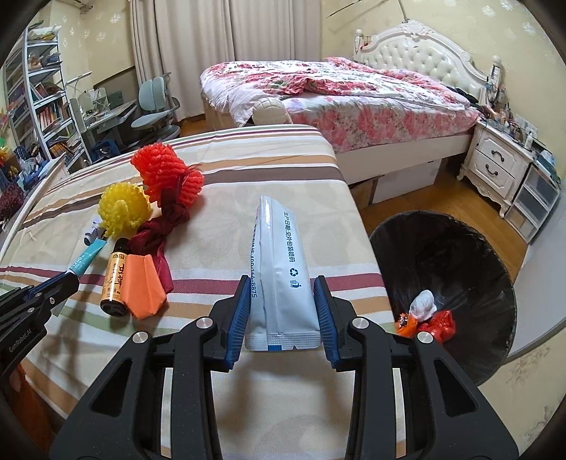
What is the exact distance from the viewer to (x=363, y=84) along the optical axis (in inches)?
28.68

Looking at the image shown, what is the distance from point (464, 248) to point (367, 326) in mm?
338

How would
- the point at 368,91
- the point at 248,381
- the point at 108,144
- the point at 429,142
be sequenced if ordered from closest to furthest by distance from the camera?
the point at 248,381 < the point at 368,91 < the point at 429,142 < the point at 108,144

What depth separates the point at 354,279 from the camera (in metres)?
0.15

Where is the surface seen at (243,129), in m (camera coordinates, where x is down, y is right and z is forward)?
(-0.181, -0.073, 0.365)

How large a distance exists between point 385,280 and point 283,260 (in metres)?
0.23

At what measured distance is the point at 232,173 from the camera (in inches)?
9.92

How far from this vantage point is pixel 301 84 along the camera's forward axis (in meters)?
0.58

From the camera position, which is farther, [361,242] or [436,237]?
[436,237]

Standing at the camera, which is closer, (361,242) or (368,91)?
(361,242)

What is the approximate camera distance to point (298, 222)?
0.19 metres

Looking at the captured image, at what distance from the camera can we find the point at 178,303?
0.14 m

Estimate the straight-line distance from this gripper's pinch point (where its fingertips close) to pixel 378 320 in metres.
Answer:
0.07

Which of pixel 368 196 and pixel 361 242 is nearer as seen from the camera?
pixel 361 242

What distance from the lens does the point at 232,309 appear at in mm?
88

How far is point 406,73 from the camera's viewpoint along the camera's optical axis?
4.186 ft

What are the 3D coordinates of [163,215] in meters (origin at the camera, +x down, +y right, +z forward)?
(-0.012, -0.108, 0.175)

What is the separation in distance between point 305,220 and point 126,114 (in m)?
2.35

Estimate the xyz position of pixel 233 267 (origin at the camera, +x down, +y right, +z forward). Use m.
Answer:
(0.029, -0.038, 0.161)

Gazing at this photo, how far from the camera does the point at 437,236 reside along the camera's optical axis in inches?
11.85

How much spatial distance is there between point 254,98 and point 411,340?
0.68 meters

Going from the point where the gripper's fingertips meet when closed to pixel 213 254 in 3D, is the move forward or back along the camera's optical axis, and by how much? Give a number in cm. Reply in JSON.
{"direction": "forward", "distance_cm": 4.0}

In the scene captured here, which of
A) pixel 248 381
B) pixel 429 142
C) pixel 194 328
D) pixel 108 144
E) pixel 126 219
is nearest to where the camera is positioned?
pixel 194 328

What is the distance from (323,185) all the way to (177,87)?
2.79 m

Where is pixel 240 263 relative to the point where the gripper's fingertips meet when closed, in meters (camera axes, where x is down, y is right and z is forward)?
(-0.010, -0.035, 0.034)

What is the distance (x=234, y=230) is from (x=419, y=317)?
0.31m

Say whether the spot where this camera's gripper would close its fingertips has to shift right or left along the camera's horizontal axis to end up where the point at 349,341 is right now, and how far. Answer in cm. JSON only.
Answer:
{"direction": "right", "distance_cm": 2.3}
